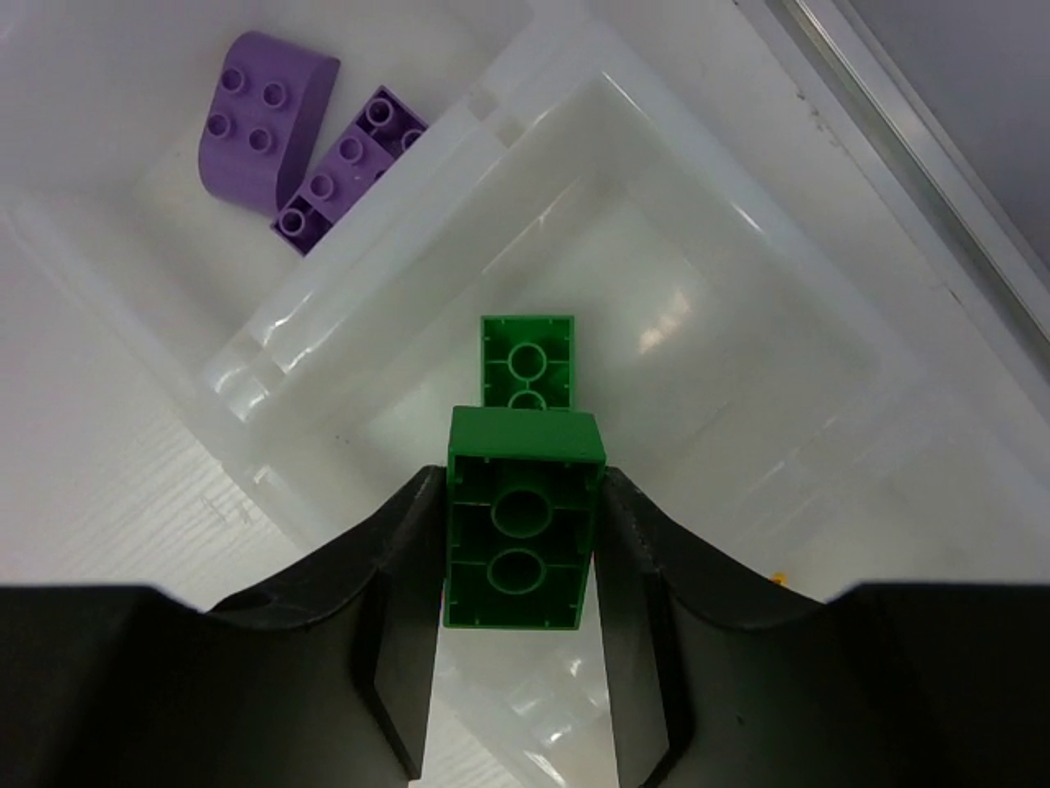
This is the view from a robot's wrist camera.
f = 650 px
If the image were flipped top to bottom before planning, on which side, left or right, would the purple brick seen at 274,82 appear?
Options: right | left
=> left
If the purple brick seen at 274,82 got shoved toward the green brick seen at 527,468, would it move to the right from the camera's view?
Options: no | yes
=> yes
